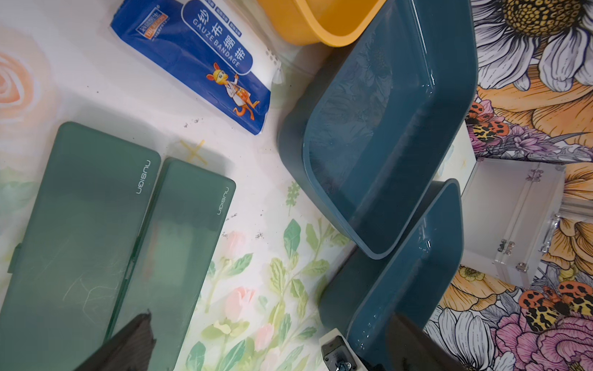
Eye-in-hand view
<question>How far away from the viewer does the small blue packet at <196, 52> sit? Report lengths in centimeters.</question>
<answer>19.5 centimeters.</answer>
<question>What's the distance from my viewpoint to the surface at <291, 184>? Report lengths in centimeters.</question>
<answer>31.5 centimeters.</answer>
<question>How much farther off is the surface at <469, 139> than the surface at <28, 89>? Report lengths in centimeters.</question>
<answer>51.2 centimeters.</answer>
